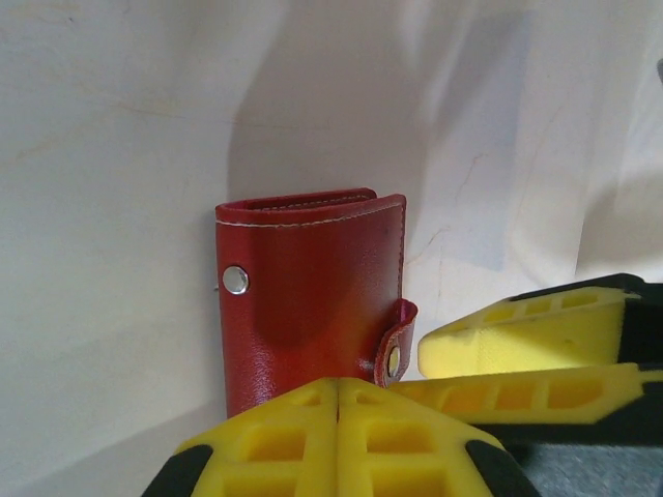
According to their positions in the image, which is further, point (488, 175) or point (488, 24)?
point (488, 175)

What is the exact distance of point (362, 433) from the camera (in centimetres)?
6.8

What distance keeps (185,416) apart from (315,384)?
0.136 feet

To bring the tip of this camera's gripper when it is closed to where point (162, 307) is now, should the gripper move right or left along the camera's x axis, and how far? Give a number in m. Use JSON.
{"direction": "left", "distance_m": 0.041}

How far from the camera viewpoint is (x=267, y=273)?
94 mm

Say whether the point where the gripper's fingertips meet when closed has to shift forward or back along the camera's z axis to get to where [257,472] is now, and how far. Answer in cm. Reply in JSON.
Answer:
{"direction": "back", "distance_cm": 3.4}

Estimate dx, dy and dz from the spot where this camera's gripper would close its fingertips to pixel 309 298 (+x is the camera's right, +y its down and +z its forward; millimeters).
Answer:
(-7, -23, 5)

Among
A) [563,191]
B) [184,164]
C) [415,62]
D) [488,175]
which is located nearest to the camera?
[184,164]

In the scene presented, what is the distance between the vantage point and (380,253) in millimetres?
123

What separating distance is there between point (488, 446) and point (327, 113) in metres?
0.100

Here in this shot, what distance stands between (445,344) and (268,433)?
8.3cm

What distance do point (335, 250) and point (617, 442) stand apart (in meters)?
0.066

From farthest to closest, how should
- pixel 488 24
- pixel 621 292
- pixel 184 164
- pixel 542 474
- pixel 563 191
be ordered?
pixel 563 191 → pixel 488 24 → pixel 621 292 → pixel 184 164 → pixel 542 474

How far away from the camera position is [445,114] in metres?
0.188

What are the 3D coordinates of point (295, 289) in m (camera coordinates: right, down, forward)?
(-0.009, 0.010, 0.096)

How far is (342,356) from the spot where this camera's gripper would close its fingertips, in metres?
0.017

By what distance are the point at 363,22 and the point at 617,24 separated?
55.1 centimetres

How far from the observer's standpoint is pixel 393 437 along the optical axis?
0.238 feet

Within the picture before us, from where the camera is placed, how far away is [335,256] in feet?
0.334

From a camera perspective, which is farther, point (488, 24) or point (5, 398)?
point (488, 24)

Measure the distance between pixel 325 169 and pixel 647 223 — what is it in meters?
0.617

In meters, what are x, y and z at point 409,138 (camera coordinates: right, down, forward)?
(0.032, -0.045, 0.167)

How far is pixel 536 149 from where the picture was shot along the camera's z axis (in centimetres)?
31.1

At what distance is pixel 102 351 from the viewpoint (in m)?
0.086

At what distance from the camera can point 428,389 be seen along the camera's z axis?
0.104 m

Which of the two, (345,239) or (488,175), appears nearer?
(345,239)

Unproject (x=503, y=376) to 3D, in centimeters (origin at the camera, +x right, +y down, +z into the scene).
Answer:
(4.1, 3.0, 9.5)
